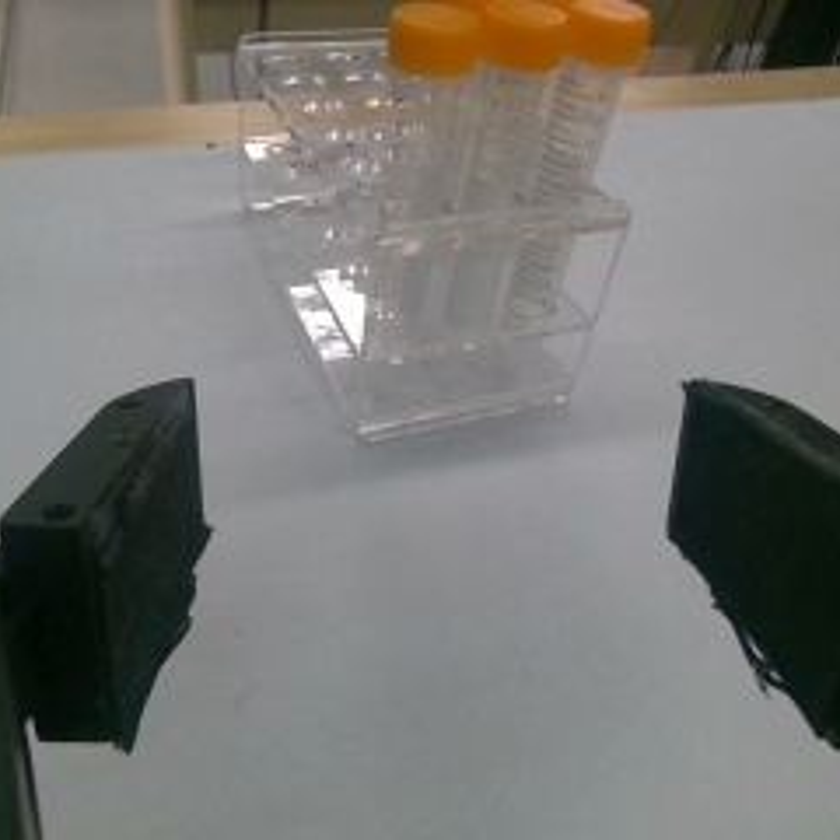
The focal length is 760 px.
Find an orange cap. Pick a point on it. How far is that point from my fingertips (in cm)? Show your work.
Where the fingertips would meet: pixel (427, 433), depth ~ 11.2 cm
Orange cap: pixel (439, 61), depth ~ 17.4 cm
Ahead = object depth - fingertip depth = 17.4 - 11.2 = 6.2 cm
Right of the fingertips ~ 0.8 cm
Down from the fingertips ~ -8.4 cm
Distance = sqrt(ahead**2 + right**2 + down**2) = sqrt(6.2**2 + 0.8**2 + (-8.4)**2) = 10.5 cm
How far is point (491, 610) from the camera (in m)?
0.20
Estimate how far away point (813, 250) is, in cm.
35.6
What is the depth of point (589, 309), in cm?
30.6
